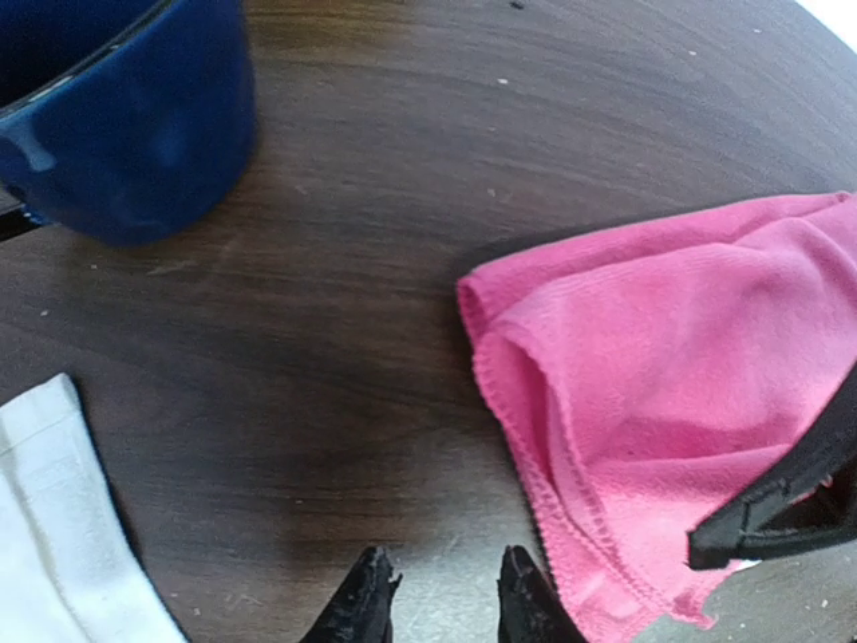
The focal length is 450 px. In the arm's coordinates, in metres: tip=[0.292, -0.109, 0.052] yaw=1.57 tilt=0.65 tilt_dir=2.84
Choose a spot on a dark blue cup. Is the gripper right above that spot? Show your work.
Dark blue cup: pixel (129, 113)
Going straight down, the gripper lands at: (413, 525)
Gap right in the picture: about -0.072 m
Gap up in the picture: about 0.091 m
Picture right, in the arm's axes = (cos(yaw), sin(yaw)) = (cos(1.57), sin(1.57)) = (0.001, 1.000)
Picture up, in the arm's axes = (-sin(yaw), cos(yaw)) = (-1.000, 0.001)
Move = gap right * picture right + gap up * picture up = -0.072 * (0.001, 1.000) + 0.091 * (-1.000, 0.001) = (-0.091, -0.072) m
Goal = tip + move = (0.292, -0.109) + (-0.091, -0.072) = (0.201, -0.181) m
Length of the move = sqrt((-0.091)^2 + (-0.072)^2) = 0.116 m
Lined up (within 0.02 m)? 0.116 >= 0.02, so no
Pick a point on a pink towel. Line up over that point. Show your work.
Pink towel: pixel (656, 358)
Going straight down, the gripper lands at: (413, 525)
Gap right in the picture: about 0.063 m
Gap up in the picture: about 0.051 m
Picture right, in the arm's axes = (cos(yaw), sin(yaw)) = (cos(1.57), sin(1.57)) = (0.001, 1.000)
Picture up, in the arm's axes = (-sin(yaw), cos(yaw)) = (-1.000, 0.001)
Move = gap right * picture right + gap up * picture up = 0.063 * (0.001, 1.000) + 0.051 * (-1.000, 0.001) = (-0.051, 0.063) m
Goal = tip + move = (0.292, -0.109) + (-0.051, 0.063) = (0.241, -0.046) m
Length of the move = sqrt((-0.051)^2 + 0.063^2) = 0.081 m
Lined up to begin with (within 0.02 m)? 0.081 >= 0.02, so no
